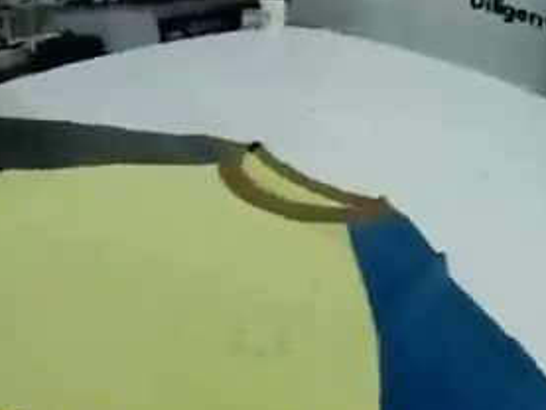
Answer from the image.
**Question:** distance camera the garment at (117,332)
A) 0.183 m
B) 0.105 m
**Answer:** A

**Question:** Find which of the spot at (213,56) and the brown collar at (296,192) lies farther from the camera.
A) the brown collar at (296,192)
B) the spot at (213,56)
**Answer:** B

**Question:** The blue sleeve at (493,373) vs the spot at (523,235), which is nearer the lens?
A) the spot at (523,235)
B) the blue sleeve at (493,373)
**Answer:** B

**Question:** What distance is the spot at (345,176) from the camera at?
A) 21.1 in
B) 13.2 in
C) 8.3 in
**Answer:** B

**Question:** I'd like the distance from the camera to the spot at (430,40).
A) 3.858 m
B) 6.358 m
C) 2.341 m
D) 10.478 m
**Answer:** C

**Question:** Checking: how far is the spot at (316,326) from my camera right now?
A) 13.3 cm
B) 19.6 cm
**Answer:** B

